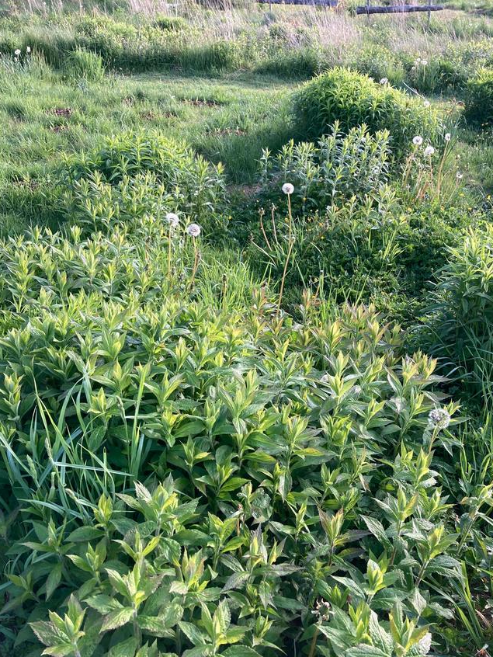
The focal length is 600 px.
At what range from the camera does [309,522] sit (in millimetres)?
2107

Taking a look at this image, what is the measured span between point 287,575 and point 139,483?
0.61 metres

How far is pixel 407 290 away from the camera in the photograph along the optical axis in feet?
14.0

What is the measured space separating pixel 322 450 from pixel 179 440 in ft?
1.82

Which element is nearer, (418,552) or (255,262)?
(418,552)

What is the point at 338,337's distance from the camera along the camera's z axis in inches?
117

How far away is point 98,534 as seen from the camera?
197cm

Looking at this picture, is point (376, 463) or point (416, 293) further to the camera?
point (416, 293)

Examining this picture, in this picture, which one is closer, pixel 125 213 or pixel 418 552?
pixel 418 552

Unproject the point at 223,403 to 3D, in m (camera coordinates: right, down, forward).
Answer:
(-0.09, 0.29, 2.32)

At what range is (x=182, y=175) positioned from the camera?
4952 millimetres

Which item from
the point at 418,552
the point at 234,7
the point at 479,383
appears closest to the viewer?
the point at 418,552

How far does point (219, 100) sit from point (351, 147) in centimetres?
348

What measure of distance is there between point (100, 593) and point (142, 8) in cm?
1275

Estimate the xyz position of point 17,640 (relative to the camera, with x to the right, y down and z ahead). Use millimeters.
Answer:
(-759, 1033, 1963)

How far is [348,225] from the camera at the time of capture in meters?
4.42

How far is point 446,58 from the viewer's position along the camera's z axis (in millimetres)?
9248

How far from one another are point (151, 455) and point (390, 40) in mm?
10000

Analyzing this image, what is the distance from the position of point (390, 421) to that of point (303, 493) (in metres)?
0.54

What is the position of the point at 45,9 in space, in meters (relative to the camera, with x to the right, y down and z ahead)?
(-3.94, -6.24, 11.78)

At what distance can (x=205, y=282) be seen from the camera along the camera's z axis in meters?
3.87

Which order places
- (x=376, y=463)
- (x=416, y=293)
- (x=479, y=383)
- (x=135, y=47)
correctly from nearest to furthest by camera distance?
1. (x=376, y=463)
2. (x=479, y=383)
3. (x=416, y=293)
4. (x=135, y=47)

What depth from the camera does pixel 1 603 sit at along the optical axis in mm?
2205
